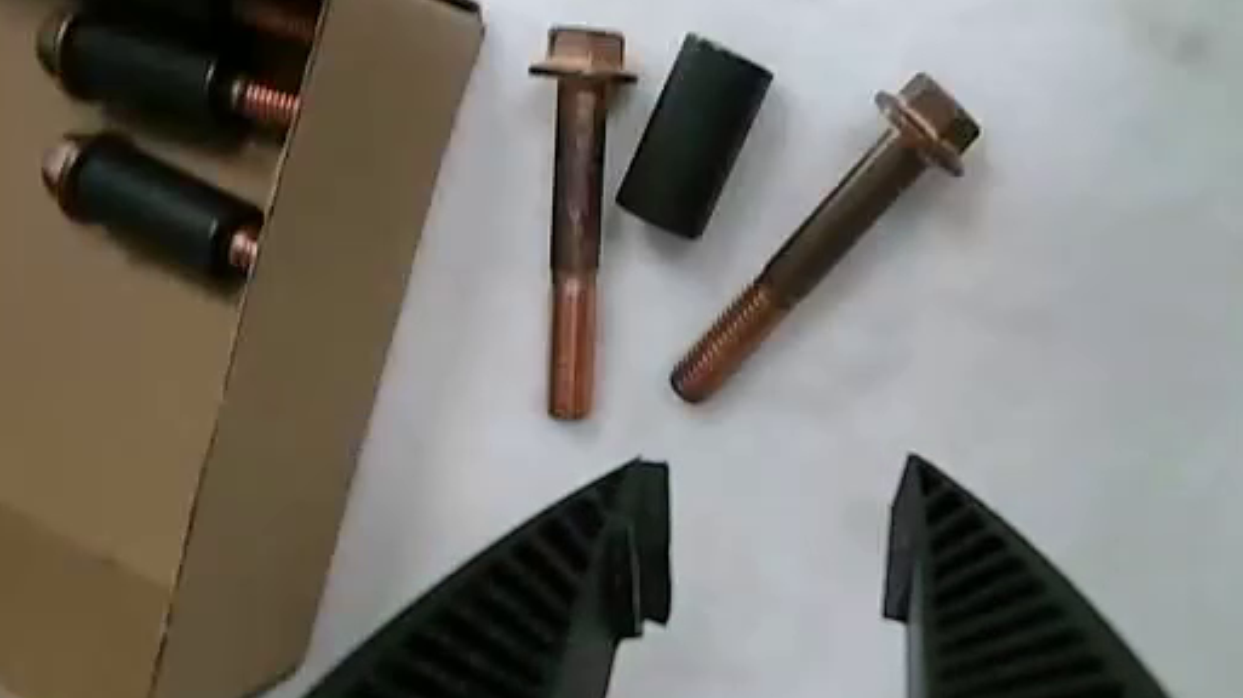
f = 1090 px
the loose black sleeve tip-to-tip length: 3.6 cm
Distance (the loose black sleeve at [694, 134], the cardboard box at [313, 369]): 8.9 cm
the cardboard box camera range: 21.8 cm
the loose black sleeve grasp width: 1.8 cm
